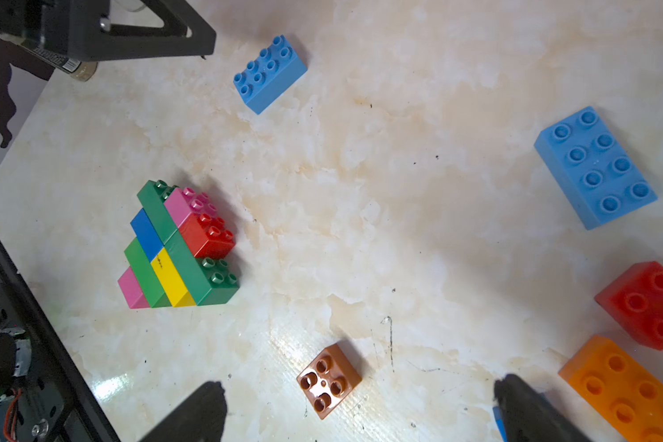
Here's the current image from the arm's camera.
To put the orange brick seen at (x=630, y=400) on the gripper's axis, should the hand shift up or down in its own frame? It's down.
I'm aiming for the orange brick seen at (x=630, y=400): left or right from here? For the orange brick seen at (x=630, y=400), it's right.
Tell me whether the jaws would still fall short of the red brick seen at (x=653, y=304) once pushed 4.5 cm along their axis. Yes
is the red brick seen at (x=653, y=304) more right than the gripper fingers Yes
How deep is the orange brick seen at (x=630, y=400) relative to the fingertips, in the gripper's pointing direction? Approximately 4.0 cm.
